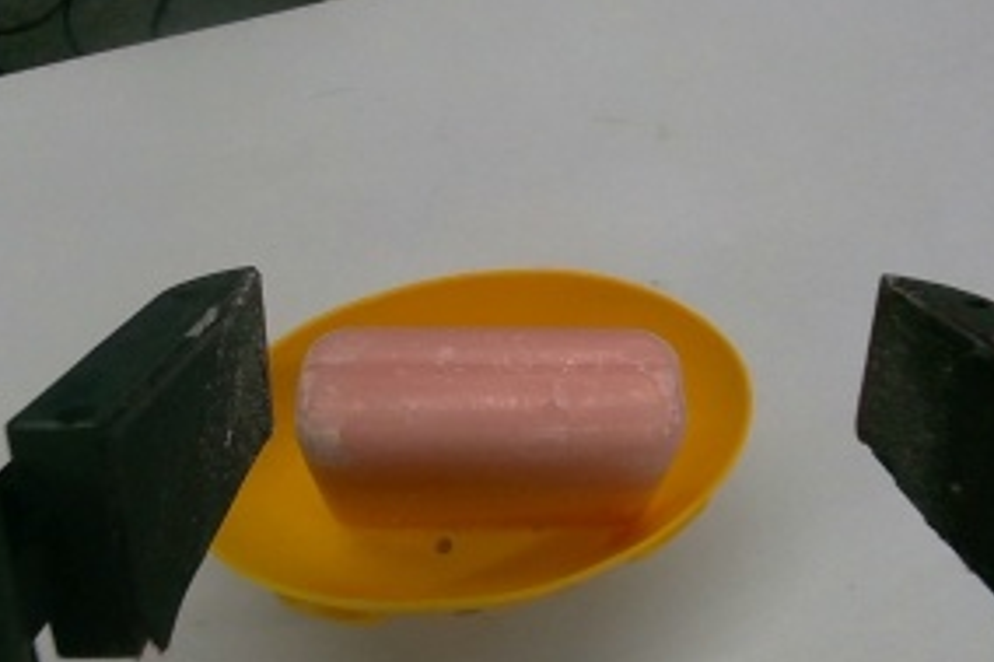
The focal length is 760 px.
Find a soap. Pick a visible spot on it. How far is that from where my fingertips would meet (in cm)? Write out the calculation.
Where the fingertips would meet: pixel (555, 320), depth ≈ 11.4 cm
Soap: pixel (467, 425), depth ≈ 14.5 cm
Ahead = object depth - fingertip depth = 14.5 - 11.4 = 3.1 cm
Right of the fingertips ≈ -1.4 cm
Down from the fingertips ≈ 2.2 cm
Distance = sqrt(ahead^2 + right^2 + down^2) = sqrt(3.1^2 + (-1.4)^2 + 2.2^2) = 4.1 cm
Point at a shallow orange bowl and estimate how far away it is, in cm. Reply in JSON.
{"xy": [348, 572], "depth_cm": 17.5}
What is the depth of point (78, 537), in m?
0.063
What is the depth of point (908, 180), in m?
0.285
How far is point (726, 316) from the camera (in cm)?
24.9
